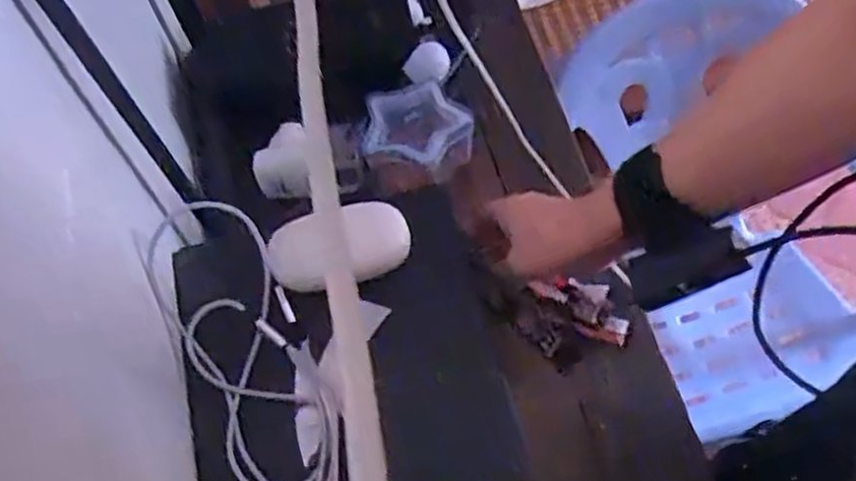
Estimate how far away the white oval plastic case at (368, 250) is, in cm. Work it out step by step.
Edges: (269, 266), (410, 230)
Actual size ≈ 10.1 cm
Size in pixels = √((410 - 269)² + (266 - 230)²) = 146 px
Focal length ≈ 760 px
Distance = focal length · actual size / size in pixels = 760 · 10.1 / 146 = 52.6 cm
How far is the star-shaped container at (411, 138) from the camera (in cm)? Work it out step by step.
Edges: (362, 135), (474, 135)
Actual size ≈ 8.4 cm
Size in pixels = 474 - 362 = 112 px
Distance = focal length · actual size / size in pixels = 760 · 8.4 / 112 = 57.0 cm
